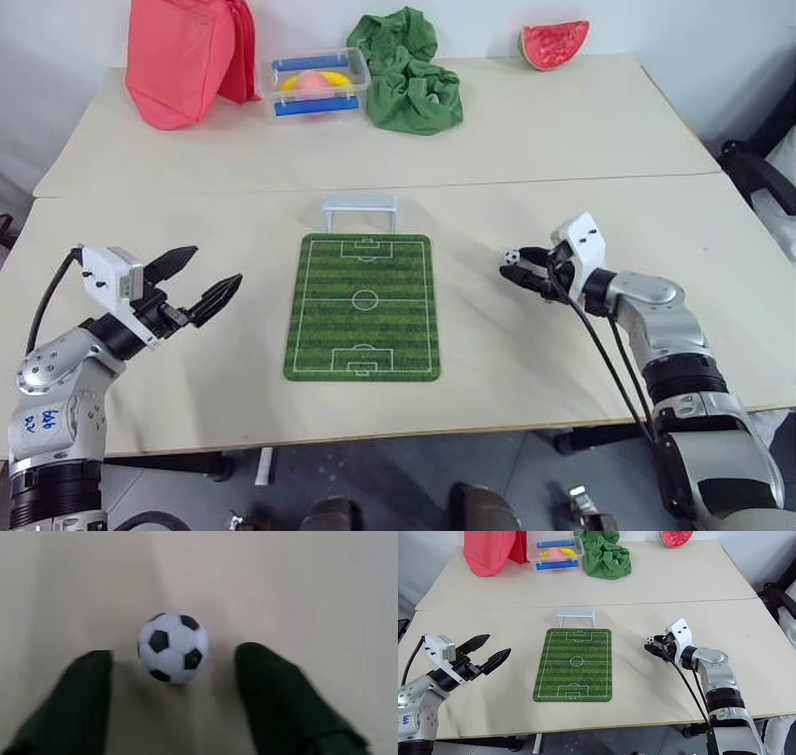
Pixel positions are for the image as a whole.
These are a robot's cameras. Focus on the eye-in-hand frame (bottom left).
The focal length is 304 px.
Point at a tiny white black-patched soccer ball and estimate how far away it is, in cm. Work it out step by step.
Position in the image: (172, 647)
Endpoints: (137, 642), (208, 654)
Apparent size = √((208 − 137)² + (654 − 642)²) = 72 px
Real size ≈ 2.1 cm
Depth = focal length × real size / apparent size = 304 × 2.1 / 72 = 8.9 cm
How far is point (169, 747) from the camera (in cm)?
8.9
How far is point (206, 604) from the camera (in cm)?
12.1
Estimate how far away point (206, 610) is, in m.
0.119
